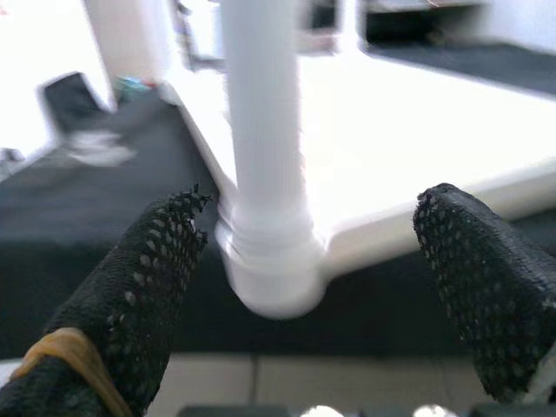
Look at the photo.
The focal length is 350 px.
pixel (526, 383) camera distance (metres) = 0.062
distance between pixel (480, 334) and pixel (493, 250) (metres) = 0.017
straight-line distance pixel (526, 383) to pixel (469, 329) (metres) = 0.014
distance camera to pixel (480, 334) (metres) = 0.071
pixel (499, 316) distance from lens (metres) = 0.066
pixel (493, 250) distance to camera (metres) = 0.069
